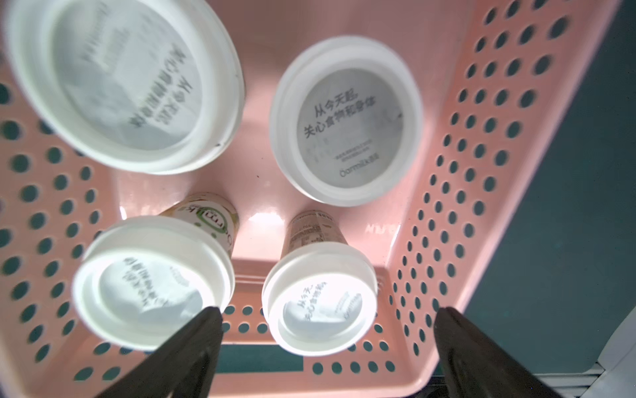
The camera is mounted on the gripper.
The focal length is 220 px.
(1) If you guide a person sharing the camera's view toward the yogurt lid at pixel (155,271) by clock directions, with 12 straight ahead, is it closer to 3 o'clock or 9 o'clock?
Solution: 9 o'clock
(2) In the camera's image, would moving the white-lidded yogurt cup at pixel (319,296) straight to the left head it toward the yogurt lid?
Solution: yes
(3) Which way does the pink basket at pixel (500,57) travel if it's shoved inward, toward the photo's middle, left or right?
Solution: left
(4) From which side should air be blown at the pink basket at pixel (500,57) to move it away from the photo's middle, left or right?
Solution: left
